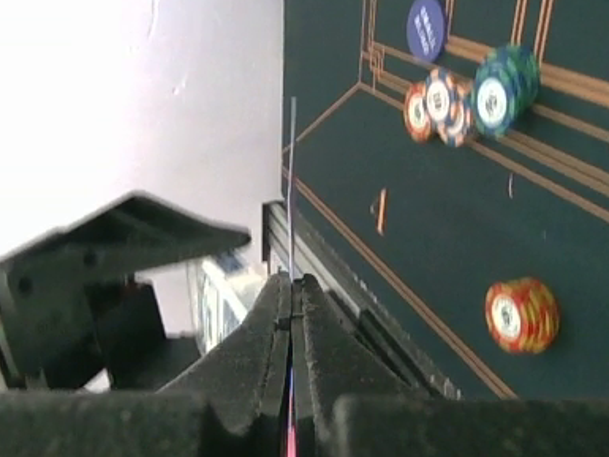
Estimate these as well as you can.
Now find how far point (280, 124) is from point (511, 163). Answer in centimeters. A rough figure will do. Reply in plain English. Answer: Measured in 3D, the distance from point (511, 163) to point (280, 124) is 46 centimeters.
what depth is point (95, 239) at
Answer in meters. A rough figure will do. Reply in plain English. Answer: Point (95, 239) has a depth from the camera of 0.33 meters.
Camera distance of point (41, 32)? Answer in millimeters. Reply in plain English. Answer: Point (41, 32) is at a depth of 666 millimeters.
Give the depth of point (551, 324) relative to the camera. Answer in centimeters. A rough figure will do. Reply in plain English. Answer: The range from the camera to point (551, 324) is 36 centimeters.
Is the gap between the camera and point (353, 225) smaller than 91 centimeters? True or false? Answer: true
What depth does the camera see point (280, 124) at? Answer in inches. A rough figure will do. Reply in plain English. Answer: Point (280, 124) is at a depth of 32 inches.
